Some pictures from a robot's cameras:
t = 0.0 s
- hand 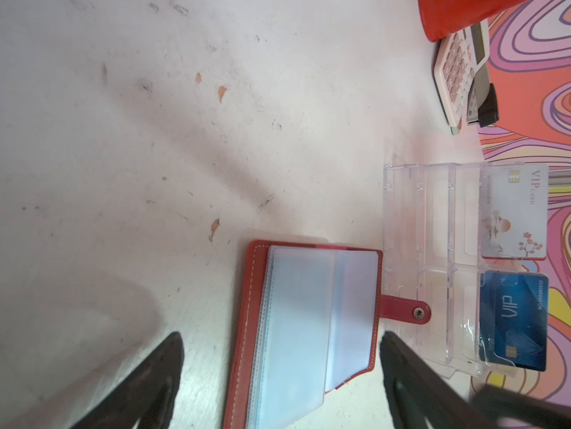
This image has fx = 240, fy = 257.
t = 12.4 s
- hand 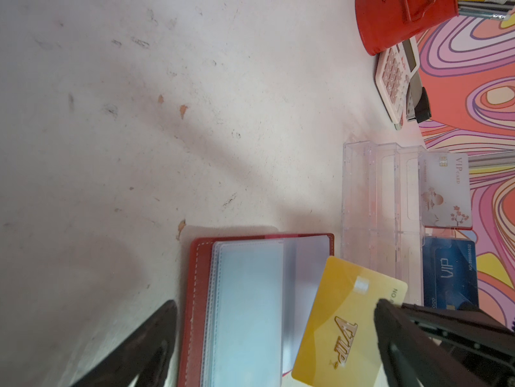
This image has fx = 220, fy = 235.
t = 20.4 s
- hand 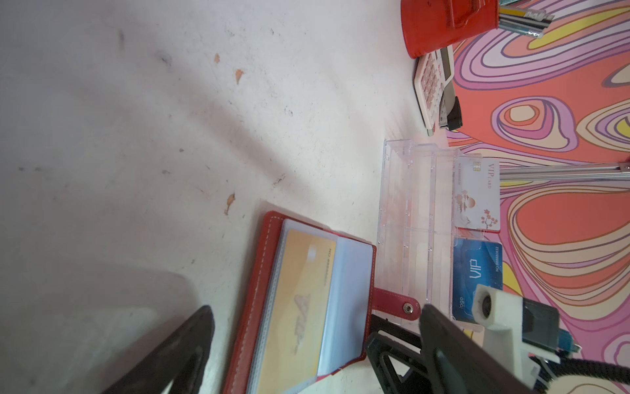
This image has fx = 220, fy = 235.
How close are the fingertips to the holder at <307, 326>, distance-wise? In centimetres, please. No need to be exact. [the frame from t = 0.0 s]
7 centimetres.
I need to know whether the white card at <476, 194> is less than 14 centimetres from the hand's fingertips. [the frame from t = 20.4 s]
No.
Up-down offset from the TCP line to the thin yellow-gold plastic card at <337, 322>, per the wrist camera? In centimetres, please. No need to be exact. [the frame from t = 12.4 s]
Down: 6 centimetres.
